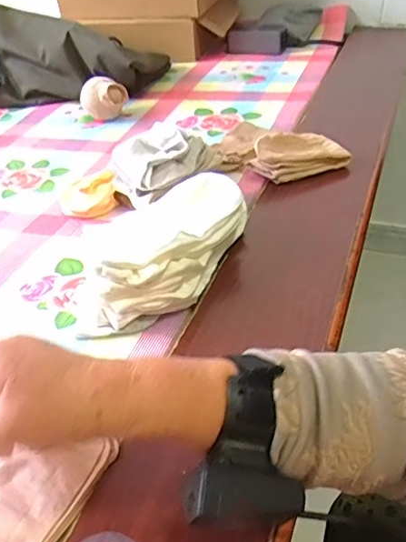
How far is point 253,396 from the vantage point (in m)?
0.291

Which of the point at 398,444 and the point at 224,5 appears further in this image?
the point at 224,5

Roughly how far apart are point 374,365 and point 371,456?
5.6cm

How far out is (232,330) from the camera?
47.6cm

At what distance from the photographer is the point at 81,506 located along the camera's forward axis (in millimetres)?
336

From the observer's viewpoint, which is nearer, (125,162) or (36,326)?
(36,326)

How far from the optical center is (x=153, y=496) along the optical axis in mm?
340

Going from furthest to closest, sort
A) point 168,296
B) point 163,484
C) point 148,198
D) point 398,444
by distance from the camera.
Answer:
point 148,198 > point 168,296 > point 163,484 > point 398,444

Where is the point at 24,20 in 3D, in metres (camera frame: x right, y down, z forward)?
(-0.380, -0.523, 1.132)

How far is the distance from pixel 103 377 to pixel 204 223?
0.294 metres

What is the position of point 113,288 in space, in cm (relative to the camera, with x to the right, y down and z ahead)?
(-8.2, 1.7, 46.7)

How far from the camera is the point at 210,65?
1181 mm

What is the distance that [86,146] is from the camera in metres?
0.916

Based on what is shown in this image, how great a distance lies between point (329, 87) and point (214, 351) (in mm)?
699

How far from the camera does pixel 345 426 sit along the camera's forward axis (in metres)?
0.297

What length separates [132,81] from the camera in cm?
103.1

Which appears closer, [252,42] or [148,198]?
[148,198]

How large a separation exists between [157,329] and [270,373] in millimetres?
208

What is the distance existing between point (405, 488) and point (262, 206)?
1.402 ft

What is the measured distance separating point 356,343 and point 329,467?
1475mm

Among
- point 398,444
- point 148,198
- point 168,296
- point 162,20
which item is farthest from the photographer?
point 162,20

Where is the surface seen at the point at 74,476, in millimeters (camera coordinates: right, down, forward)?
(-93, 149, 350)

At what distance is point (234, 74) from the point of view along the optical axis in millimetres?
1142
